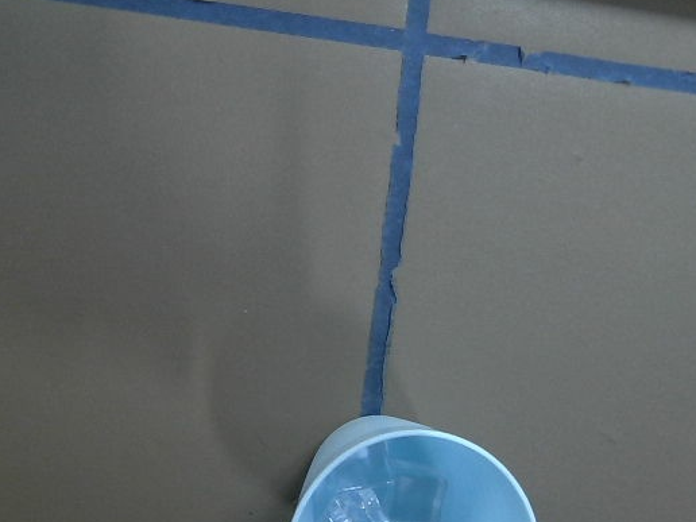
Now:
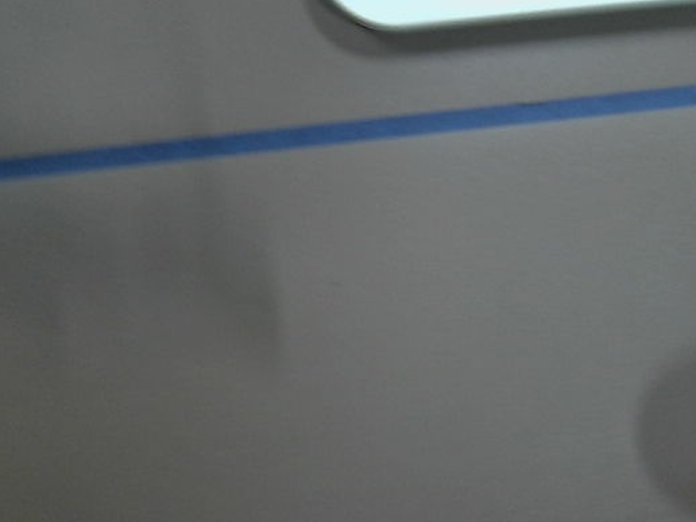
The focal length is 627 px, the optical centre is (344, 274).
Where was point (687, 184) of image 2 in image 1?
[339, 121]
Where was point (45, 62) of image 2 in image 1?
out of view
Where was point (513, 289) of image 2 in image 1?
[125, 181]
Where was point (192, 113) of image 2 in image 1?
out of view
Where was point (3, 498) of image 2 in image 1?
out of view
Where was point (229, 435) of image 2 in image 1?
out of view
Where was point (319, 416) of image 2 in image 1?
out of view
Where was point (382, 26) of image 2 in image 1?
out of view
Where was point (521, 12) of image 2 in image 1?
out of view
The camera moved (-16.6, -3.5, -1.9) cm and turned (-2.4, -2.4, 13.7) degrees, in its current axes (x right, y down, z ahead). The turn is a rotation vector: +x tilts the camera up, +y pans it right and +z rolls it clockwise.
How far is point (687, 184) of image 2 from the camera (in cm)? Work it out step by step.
Match in image 1: (339, 121)
Lens distortion: small
With the camera's turn undone = (339, 121) rotated by (2.4, 2.4, -13.7) degrees = (325, 96)
Shift in x = 325 - 687 = -362 px
Pixels from centre = 325 - 344 = -19 px
Depth = (focal length * move right - pixels from centre * move ahead) / shift = (627 * (-16.6) - (-19) * (-1.9)) / (-362) = (-10408.2 - 36.1) / (-362) = -10444.3 / (-362) = 28.9 cm
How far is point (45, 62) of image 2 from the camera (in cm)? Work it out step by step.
Match in image 1: out of view, so can't triangulate
Depth by eye: about 27.8 cm
